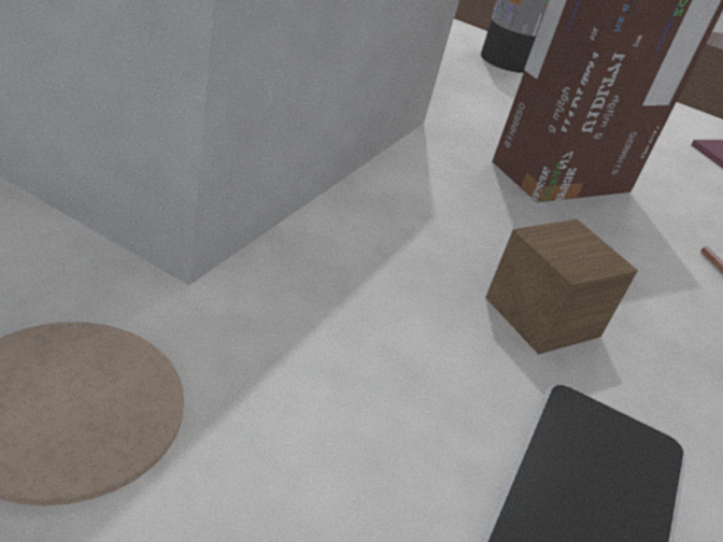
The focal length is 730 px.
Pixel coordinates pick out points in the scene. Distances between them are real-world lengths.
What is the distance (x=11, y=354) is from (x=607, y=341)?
1.043 feet

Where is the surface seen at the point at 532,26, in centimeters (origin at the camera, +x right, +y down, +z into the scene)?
(17.0, -24.4, 73.3)

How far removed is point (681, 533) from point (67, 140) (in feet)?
1.173

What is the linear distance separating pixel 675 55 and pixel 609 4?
0.079 metres

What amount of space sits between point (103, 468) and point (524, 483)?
0.177 meters

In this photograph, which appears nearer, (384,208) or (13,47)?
(13,47)

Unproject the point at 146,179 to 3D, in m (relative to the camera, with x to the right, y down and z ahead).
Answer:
(-0.109, -0.047, 0.369)

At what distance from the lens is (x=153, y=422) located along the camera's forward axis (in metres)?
0.310

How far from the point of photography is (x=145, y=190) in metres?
0.373

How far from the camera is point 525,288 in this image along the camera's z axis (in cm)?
40.7

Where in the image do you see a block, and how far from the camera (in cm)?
[558,284], 38.5 cm

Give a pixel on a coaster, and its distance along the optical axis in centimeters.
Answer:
[59,413], 30.3 centimeters

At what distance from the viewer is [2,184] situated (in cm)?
42.6

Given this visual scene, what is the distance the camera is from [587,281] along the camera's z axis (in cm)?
38.2

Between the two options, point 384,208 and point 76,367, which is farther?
point 384,208

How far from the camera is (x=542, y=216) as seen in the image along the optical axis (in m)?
0.531

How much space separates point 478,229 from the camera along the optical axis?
0.498m

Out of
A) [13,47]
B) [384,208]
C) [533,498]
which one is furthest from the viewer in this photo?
[384,208]

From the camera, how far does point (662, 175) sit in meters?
0.632
